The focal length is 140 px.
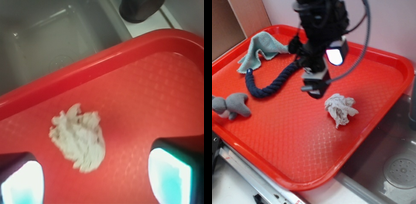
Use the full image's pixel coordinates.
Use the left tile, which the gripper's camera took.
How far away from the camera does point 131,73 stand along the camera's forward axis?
13.0 cm

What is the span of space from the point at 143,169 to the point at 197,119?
6.5 centimetres

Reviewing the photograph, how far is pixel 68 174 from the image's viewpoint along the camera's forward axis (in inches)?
4.57

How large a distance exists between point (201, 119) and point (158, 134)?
0.042 meters

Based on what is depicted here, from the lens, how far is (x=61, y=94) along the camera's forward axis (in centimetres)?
12.6

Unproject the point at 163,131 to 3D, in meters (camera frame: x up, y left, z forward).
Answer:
(-0.026, -0.053, 0.122)

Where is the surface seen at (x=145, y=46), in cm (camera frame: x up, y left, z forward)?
(5.0, -3.9, 12.5)

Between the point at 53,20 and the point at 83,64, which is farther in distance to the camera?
the point at 53,20

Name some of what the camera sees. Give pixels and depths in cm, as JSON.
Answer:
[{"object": "tray", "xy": [170, 85], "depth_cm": 12.9}, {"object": "paper", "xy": [79, 137], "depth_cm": 9.9}, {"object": "sink", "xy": [30, 47], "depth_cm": 18.4}]

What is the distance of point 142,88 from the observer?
12.8 cm

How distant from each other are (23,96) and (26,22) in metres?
0.135

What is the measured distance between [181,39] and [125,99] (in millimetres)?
74

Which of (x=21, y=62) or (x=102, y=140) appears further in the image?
(x=21, y=62)

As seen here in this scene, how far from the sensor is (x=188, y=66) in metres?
0.131

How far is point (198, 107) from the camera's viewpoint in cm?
12.5

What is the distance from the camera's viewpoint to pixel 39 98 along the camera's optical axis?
0.121m

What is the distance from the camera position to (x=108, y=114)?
124mm
